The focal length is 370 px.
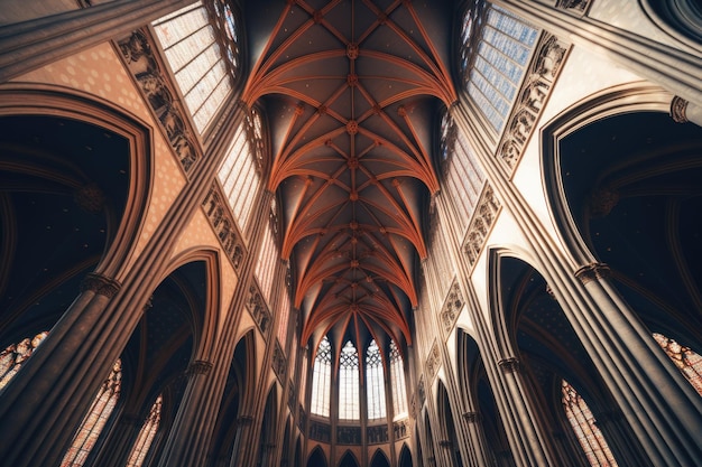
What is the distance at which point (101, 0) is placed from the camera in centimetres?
658

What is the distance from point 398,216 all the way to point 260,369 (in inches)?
422

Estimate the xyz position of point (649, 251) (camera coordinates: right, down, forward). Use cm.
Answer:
(854, 51, 1044)

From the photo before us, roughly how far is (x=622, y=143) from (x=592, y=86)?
2471 mm

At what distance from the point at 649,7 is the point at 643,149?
13.6ft

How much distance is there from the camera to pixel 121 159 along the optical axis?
757 cm

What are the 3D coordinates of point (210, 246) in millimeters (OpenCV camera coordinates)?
(-3865, 370, 10031)

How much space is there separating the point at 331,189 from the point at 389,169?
3525mm

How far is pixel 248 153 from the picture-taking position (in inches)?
564

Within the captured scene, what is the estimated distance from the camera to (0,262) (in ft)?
32.6

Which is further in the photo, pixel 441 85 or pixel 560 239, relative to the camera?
pixel 441 85

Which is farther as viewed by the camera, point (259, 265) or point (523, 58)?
point (259, 265)

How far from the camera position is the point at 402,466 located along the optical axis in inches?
866

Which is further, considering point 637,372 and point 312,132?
point 312,132

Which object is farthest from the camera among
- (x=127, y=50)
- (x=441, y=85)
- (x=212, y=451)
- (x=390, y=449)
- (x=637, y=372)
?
(x=390, y=449)

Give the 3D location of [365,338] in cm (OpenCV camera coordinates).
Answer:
(110, 831, 2878)

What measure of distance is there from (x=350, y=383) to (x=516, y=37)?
23.6m

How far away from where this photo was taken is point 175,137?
8688 millimetres

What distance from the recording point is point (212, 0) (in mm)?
11758

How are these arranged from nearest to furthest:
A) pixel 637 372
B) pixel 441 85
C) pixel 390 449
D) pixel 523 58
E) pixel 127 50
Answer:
pixel 637 372
pixel 127 50
pixel 523 58
pixel 441 85
pixel 390 449

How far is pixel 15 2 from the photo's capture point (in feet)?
15.1

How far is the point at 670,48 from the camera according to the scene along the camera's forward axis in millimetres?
4969

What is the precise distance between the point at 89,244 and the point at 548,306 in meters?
15.2
